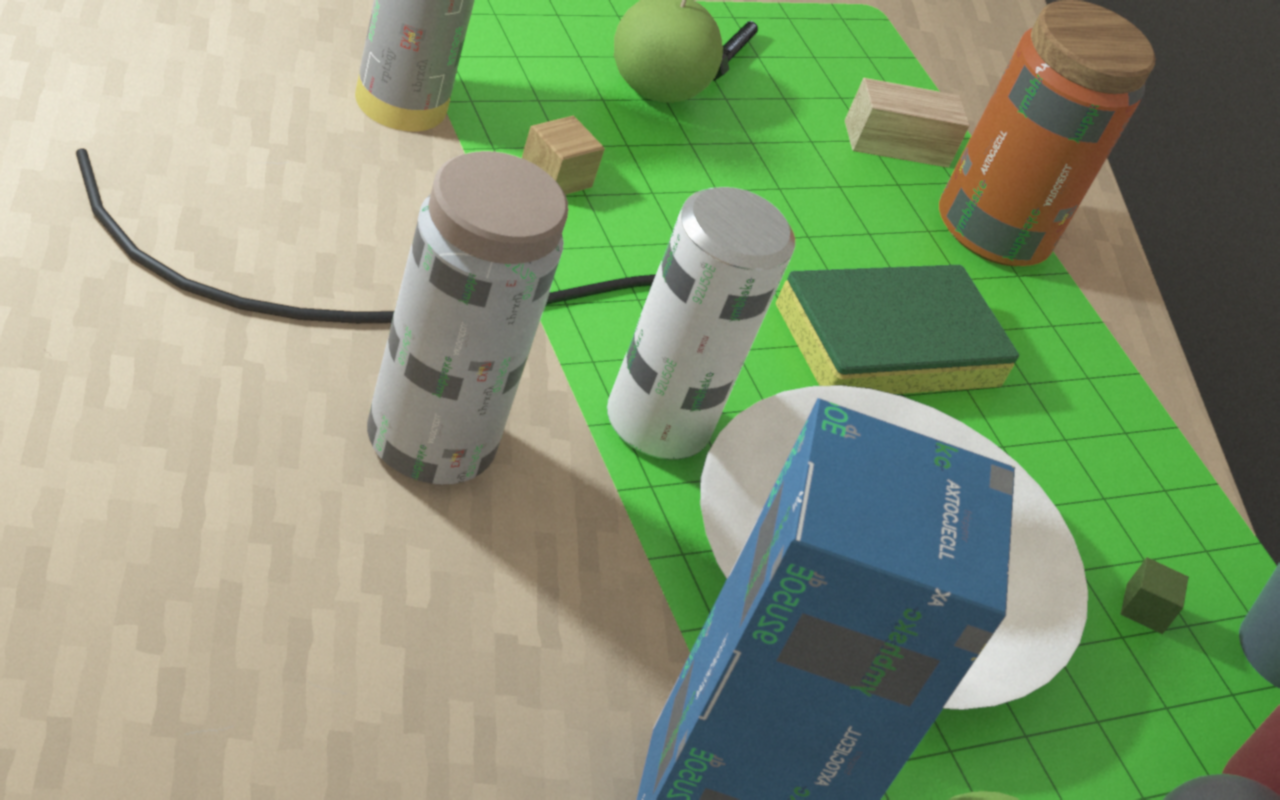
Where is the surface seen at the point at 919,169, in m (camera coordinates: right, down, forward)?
(0.171, -0.141, 1.107)

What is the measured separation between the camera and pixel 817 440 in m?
0.608

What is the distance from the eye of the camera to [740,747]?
0.648 metres

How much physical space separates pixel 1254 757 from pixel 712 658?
29.2 centimetres

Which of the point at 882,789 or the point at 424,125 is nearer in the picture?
the point at 882,789

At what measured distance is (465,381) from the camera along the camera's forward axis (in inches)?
30.37

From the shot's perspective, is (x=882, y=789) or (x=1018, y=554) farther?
(x=1018, y=554)

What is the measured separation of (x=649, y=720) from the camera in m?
0.767

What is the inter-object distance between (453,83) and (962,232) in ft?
1.000

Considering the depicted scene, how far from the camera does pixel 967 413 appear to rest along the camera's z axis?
96.1 centimetres

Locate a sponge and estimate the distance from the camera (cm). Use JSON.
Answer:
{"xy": [896, 329], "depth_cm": 95.3}

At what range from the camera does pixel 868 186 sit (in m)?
1.080

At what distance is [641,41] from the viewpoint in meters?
1.041

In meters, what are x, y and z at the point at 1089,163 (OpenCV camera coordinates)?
(0.249, -0.131, 1.007)

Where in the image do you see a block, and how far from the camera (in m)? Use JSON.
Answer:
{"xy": [906, 123], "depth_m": 1.088}

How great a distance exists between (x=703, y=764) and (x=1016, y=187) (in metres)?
0.477

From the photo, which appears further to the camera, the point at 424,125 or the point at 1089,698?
the point at 424,125

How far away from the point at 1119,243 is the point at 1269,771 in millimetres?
414

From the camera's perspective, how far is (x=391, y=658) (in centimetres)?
75.3
